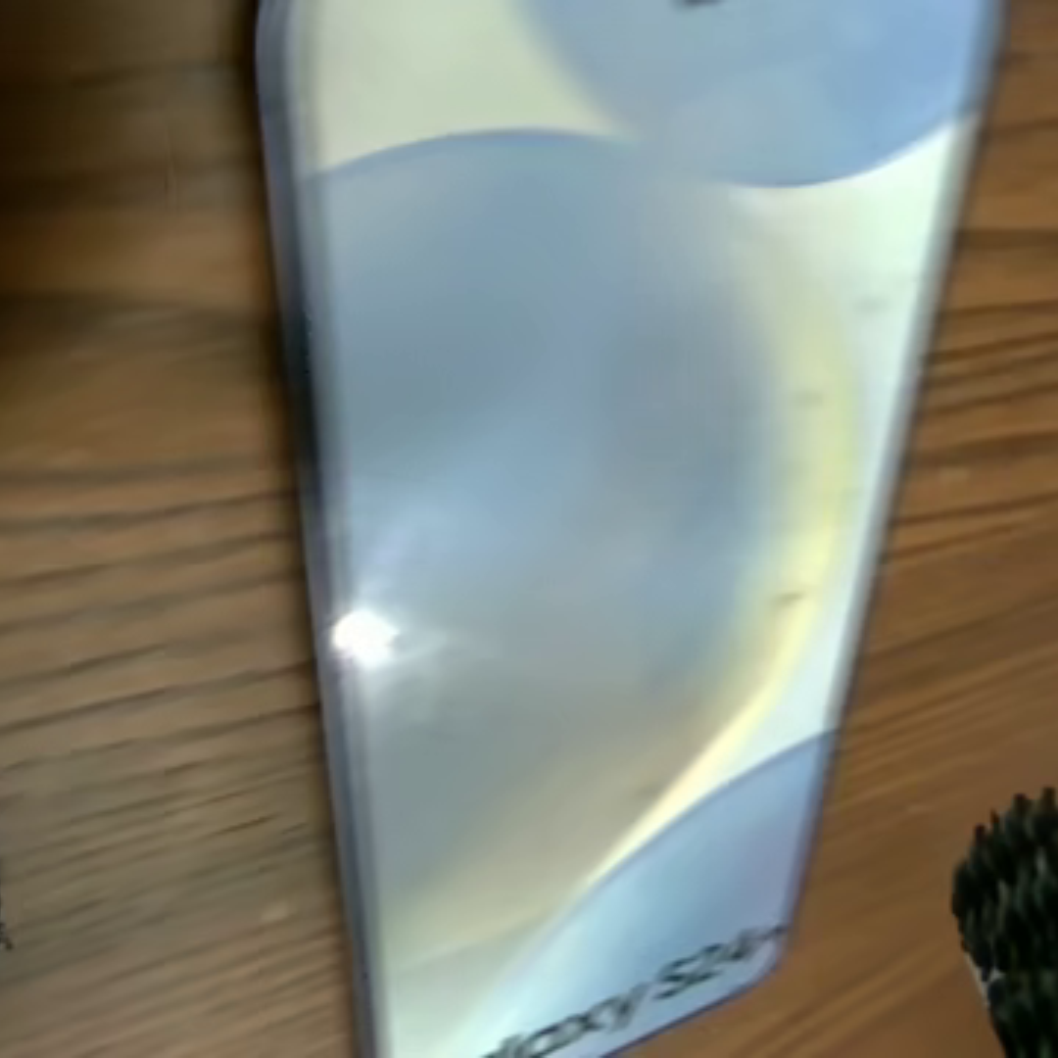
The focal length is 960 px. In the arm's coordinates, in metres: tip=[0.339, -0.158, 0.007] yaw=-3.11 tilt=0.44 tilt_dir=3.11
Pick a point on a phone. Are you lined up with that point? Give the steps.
Phone: pixel (612, 192)
Where the gripper would land: (378, 764)
Gap right in the image ≈ 0.022 m
Gap up in the image ≈ 0.061 m
Image right, in the arm's axes = (cos(yaw), sin(yaw)) = (cos(-3.11), sin(-3.11)) = (-1.000, -0.032)
Image up, in the arm's axes = (-sin(yaw), cos(yaw)) = (0.032, -1.000)
Move = gap right × image right + gap up × image up = 0.022 × (-1.000, -0.032) + 0.061 × (0.032, -1.000) = (-0.020, -0.062) m
Target = tip + move = (0.339, -0.158) + (-0.020, -0.062) = (0.319, -0.220) m
Length of the move = √((-0.020)² + (-0.062)²) = 0.065 m
Lined up (within 0.02 m)? 0.065 ≥ 0.02, so no
